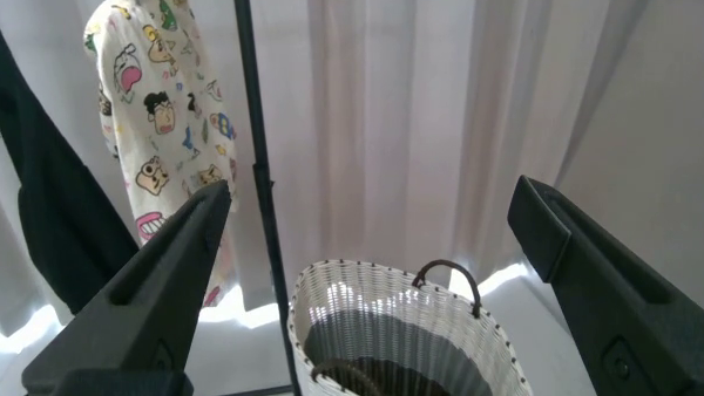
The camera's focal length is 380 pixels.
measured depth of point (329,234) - 138 centimeters.
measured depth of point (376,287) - 87 centimeters.
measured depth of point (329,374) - 65 centimeters.
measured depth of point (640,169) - 103 centimeters.
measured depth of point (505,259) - 154 centimeters.
